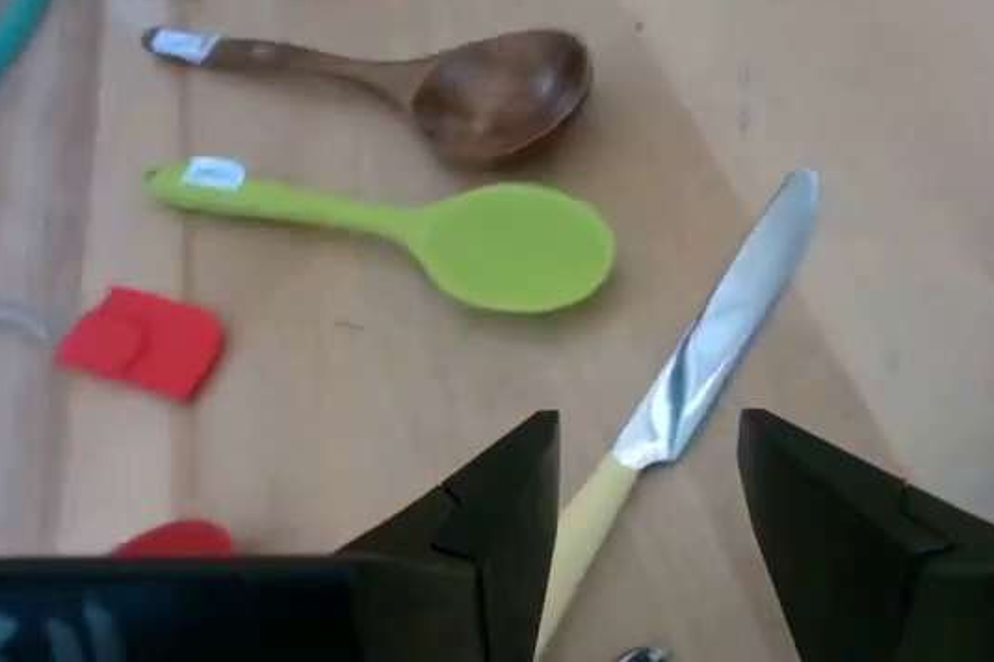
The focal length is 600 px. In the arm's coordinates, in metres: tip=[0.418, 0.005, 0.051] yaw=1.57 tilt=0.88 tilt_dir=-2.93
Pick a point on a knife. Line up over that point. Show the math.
Knife: at (716, 356)
Going straight down, the gripper lands at: (681, 495)
Error right in the image ≈ 0.013 m
Error up in the image ≈ 0.036 m
Image right, in the arm's axes = (cos(yaw), sin(yaw)) = (cos(1.57), sin(1.57)) = (0.001, 1.000)
Image up, in the arm's axes = (-sin(yaw), cos(yaw)) = (-1.000, 0.001)
Move = error right · image right + error up · image up = 0.013 · (0.001, 1.000) + 0.036 · (-1.000, 0.001) = (-0.036, 0.013) m
New position = tip + move = (0.418, 0.005) + (-0.036, 0.013) = (0.382, 0.018) m
Distance to move = √((-0.036)² + 0.013²) = 0.038 m
Lined up to begin with (within 0.02 m)? 0.038 ≥ 0.02, so no
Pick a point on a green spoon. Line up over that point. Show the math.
Green spoon: at (457, 235)
Going straight down, the gripper lands at: (681, 495)
Error right in the image ≈ -0.060 m
Error up in the image ≈ 0.077 m
Image right, in the arm's axes = (cos(yaw), sin(yaw)) = (cos(1.57), sin(1.57)) = (0.001, 1.000)
Image up, in the arm's axes = (-sin(yaw), cos(yaw)) = (-1.000, 0.001)
Move = error right · image right + error up · image up = -0.060 · (0.001, 1.000) + 0.077 · (-1.000, 0.001) = (-0.077, -0.060) m
New position = tip + move = (0.418, 0.005) + (-0.077, -0.060) = (0.341, -0.055) m
Distance to move = √((-0.077)² + (-0.060)²) = 0.098 m
Lined up to begin with (within 0.02 m)? 0.098 ≥ 0.02, so no
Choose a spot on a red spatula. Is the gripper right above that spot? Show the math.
Red spatula: at (143, 343)
Going straight down, the gripper lands at: (681, 495)
Error right in the image ≈ -0.175 m
Error up in the image ≈ 0.055 m
Image right, in the arm's axes = (cos(yaw), sin(yaw)) = (cos(1.57), sin(1.57)) = (0.001, 1.000)
Image up, in the arm's axes = (-sin(yaw), cos(yaw)) = (-1.000, 0.001)
Move = error right · image right + error up · image up = -0.175 · (0.001, 1.000) + 0.055 · (-1.000, 0.001) = (-0.055, -0.175) m
New position = tip + move = (0.418, 0.005) + (-0.055, -0.175) = (0.363, -0.170) m
Distance to move = √((-0.055)² + (-0.175)²) = 0.183 m
Lined up (within 0.02 m)? 0.183 ≥ 0.02, so no
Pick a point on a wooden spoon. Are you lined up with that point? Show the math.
Wooden spoon: at (457, 95)
Going straight down, the gripper lands at: (681, 495)
Error right in the image ≈ -0.067 m
Error up in the image ≈ 0.140 m
Image right, in the arm's axes = (cos(yaw), sin(yaw)) = (cos(1.57), sin(1.57)) = (0.001, 1.000)
Image up, in the arm's axes = (-sin(yaw), cos(yaw)) = (-1.000, 0.001)
Move = error right · image right + error up · image up = -0.067 · (0.001, 1.000) + 0.140 · (-1.000, 0.001) = (-0.140, -0.067) m
New position = tip + move = (0.418, 0.005) + (-0.140, -0.067) = (0.278, -0.062) m
Distance to move = √((-0.140)² + (-0.067)²) = 0.155 m
Lined up (within 0.02 m)? 0.155 ≥ 0.02, so no
